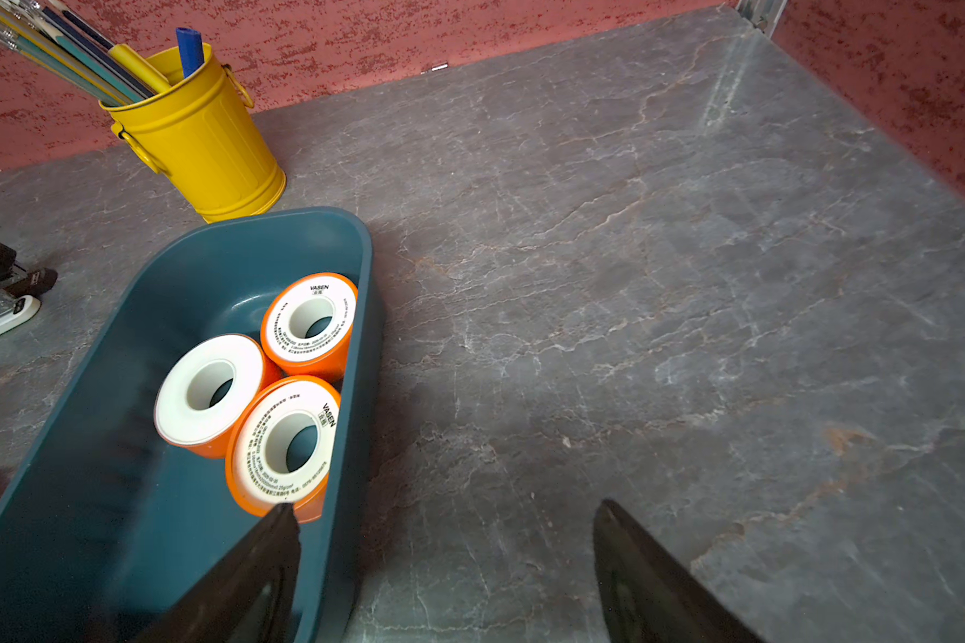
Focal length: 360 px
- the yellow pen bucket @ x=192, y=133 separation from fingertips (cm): 33.7
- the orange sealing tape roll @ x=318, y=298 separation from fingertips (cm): 18.9
